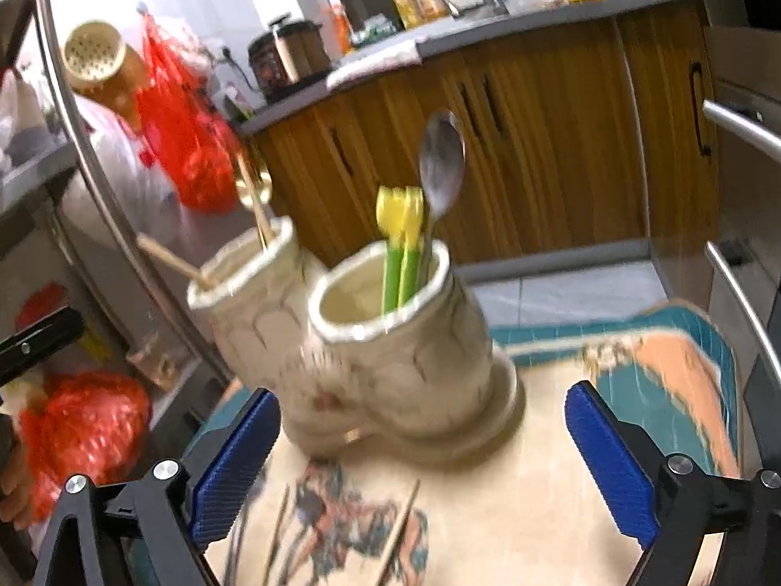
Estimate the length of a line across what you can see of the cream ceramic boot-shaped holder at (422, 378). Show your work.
True span ≈ 12.9 cm
Edges: (327, 273), (434, 461)
Apparent span = sqrt((434 - 327)^2 + (461 - 273)^2) = 216 px
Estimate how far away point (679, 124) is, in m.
0.509
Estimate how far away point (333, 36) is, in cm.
133.4
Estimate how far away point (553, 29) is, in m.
0.706
